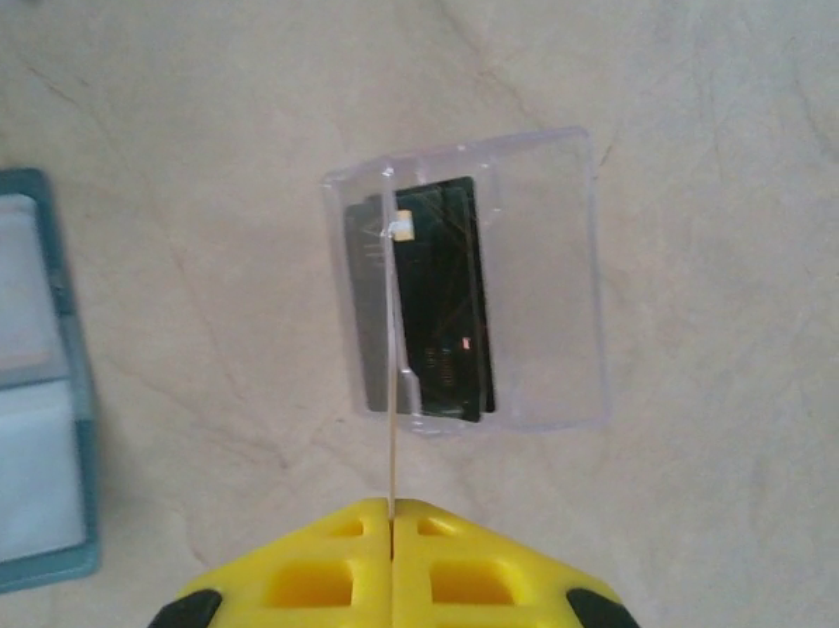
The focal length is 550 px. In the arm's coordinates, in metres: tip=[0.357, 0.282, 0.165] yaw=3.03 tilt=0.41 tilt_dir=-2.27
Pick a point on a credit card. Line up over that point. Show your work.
Credit card: at (443, 308)
Spot straight below the gripper: (306, 367)
Error right in the picture ≈ 0.044 m
Error up in the picture ≈ 0.028 m
Picture right, in the arm's axes = (cos(yaw), sin(yaw)) = (cos(3.03), sin(3.03)) = (-0.994, 0.111)
Picture up, in the arm's axes = (-sin(yaw), cos(yaw)) = (-0.111, -0.994)
Move = error right × picture right + error up × picture up = 0.044 × (-0.994, 0.111) + 0.028 × (-0.111, -0.994) = (-0.047, -0.023) m
Goal = tip + move = (0.357, 0.282) + (-0.047, -0.023) = (0.310, 0.259) m
Length of the move = √((-0.047)² + (-0.023)²) = 0.052 m
Lined up already (within 0.02 m)? 0.052 ≥ 0.02, so no
